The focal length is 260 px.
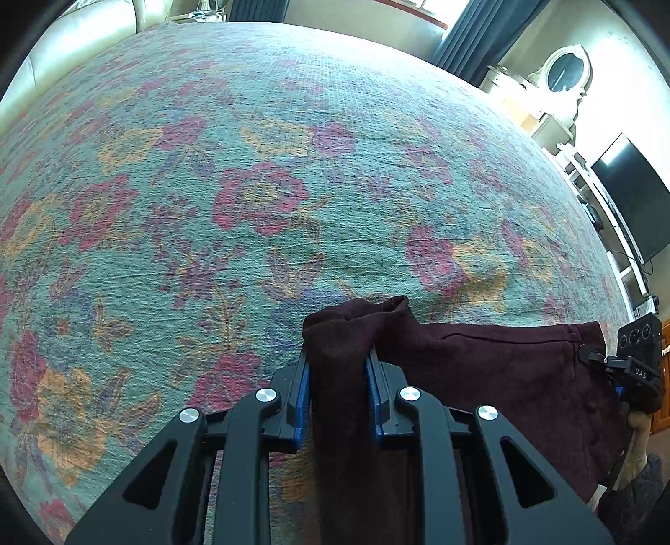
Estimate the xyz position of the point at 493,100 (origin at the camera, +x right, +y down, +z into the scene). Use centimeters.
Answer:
(79.5, -91.0, 86.7)

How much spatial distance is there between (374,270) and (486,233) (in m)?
0.15

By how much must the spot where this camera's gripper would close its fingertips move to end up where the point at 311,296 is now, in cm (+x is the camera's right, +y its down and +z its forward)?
(-1.3, -2.7, 0.9)

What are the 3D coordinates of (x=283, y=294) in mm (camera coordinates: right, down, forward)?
(-28, 7, 135)

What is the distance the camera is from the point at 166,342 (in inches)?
4.12

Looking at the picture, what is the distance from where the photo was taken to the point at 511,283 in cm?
19.9

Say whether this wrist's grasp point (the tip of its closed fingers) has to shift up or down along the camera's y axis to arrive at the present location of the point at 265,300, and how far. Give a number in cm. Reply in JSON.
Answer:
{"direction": "up", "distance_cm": 2.5}

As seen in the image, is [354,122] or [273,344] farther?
[354,122]

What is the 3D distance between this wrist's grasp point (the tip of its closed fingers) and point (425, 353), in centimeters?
5.5

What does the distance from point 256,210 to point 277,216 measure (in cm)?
1.5

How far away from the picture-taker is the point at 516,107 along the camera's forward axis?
1.49 m

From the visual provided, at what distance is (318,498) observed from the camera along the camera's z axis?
3.62 inches

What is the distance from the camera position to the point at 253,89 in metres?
0.24

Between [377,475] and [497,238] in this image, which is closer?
[377,475]

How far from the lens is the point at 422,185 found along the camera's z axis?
0.22 m

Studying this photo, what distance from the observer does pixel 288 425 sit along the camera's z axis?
0.226 ft

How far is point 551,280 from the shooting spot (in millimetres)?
233

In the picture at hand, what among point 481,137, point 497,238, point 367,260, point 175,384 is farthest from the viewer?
point 481,137

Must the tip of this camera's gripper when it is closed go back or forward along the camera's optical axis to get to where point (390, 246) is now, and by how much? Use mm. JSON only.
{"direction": "forward", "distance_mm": 42}

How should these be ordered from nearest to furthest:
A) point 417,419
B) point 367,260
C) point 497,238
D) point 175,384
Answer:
point 417,419, point 175,384, point 367,260, point 497,238

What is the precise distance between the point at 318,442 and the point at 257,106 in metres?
0.30

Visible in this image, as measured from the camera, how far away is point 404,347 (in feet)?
0.45

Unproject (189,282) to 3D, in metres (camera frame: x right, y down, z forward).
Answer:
(-0.079, 0.000, 0.122)

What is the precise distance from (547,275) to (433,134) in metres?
0.24

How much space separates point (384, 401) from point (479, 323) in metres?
0.12

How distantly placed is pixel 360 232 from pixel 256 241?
0.226 ft

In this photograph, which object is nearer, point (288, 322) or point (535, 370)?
point (288, 322)
